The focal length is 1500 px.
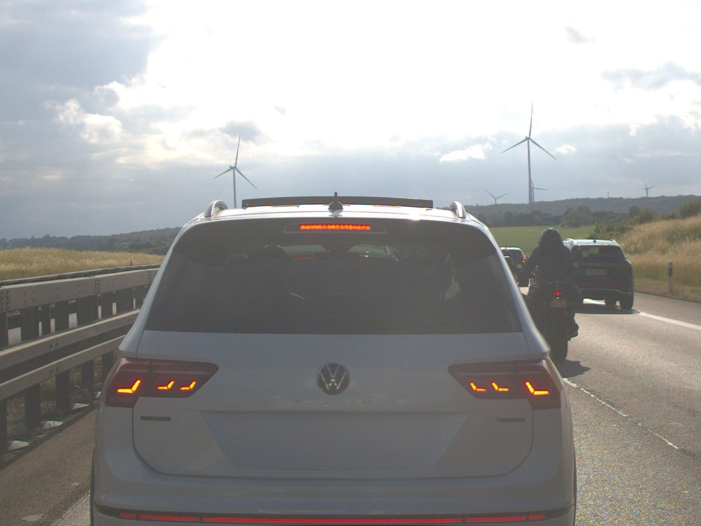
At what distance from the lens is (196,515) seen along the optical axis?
5303mm

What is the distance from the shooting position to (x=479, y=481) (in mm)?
5051

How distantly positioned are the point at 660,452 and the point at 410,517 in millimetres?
6038

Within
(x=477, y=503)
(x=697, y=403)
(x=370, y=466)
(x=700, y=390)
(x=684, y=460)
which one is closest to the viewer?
(x=477, y=503)

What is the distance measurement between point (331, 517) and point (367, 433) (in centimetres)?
34

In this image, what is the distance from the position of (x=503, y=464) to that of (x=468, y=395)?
26 centimetres

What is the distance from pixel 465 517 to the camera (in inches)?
206

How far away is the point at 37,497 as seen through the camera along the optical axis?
887 centimetres

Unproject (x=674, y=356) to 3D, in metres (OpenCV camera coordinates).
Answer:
(4.36, 1.25, 20.23)

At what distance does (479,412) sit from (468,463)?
0.57 ft

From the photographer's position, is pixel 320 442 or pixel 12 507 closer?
pixel 320 442

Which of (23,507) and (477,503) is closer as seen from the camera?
(477,503)

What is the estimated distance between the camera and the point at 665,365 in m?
18.6

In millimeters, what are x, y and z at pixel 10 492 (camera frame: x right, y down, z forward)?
(-2101, 1411, 9286)

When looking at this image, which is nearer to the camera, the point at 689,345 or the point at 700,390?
the point at 700,390

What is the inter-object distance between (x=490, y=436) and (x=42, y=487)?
5.00 meters

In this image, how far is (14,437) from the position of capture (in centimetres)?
1162

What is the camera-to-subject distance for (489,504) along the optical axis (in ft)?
16.4

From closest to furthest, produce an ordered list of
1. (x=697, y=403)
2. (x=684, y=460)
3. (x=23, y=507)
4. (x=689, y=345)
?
1. (x=23, y=507)
2. (x=684, y=460)
3. (x=697, y=403)
4. (x=689, y=345)

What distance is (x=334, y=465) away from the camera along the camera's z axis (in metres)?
5.21

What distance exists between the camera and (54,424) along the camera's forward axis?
12.9m

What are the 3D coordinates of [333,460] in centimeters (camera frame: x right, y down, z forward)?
(-6, 66, 507)

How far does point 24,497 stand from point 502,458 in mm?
4605
